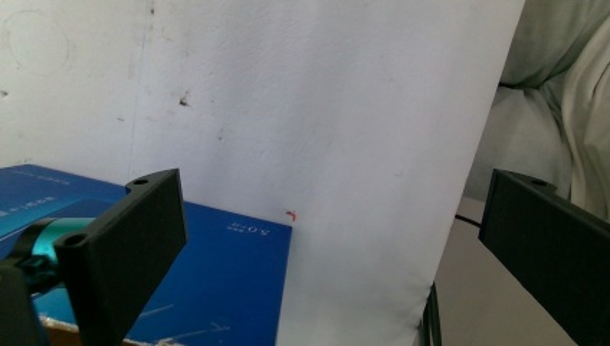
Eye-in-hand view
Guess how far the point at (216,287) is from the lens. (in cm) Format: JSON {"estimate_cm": 17.8}
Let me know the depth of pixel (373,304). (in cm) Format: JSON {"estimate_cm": 30.0}
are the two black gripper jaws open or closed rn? open
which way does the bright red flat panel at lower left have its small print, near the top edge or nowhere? It's blue, not red; print near the top edge.
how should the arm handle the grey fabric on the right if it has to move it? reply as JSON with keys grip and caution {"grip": "pinch a loose fold", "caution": "pull slowly so it doesn't snag"}
